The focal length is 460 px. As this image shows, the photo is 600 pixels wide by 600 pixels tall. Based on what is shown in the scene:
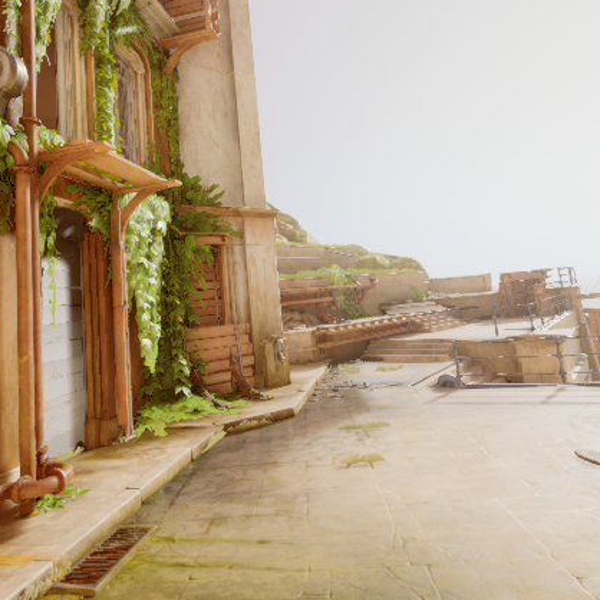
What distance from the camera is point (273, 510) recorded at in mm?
5381

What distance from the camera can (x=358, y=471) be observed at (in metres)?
6.32

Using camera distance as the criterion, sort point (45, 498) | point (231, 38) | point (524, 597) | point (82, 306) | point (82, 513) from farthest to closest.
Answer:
point (231, 38) > point (82, 306) > point (45, 498) > point (82, 513) > point (524, 597)

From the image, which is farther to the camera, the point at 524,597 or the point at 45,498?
the point at 45,498

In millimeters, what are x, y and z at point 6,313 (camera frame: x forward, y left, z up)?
(5544, 3610, -145)

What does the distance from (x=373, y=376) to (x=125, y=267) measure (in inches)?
304

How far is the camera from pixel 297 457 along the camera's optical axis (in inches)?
277

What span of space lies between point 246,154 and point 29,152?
6.99 metres

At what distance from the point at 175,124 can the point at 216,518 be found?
8.71 meters

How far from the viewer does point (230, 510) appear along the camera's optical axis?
5.46 m

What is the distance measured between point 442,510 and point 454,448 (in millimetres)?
1940

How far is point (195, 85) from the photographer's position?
11197mm

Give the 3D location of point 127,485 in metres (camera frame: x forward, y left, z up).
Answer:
(5.95, 2.16, -2.26)

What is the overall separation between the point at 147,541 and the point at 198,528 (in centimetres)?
52

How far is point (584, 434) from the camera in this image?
708 cm

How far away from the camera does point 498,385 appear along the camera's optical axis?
10.5 m

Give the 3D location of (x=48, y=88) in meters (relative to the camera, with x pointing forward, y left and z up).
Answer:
(11.61, 6.89, 5.79)

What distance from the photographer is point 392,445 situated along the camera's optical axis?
723 cm

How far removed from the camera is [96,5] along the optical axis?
7725mm

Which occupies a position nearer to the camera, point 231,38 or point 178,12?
point 178,12

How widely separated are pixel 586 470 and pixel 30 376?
258 inches

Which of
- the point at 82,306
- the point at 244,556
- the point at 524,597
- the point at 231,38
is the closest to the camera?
the point at 524,597
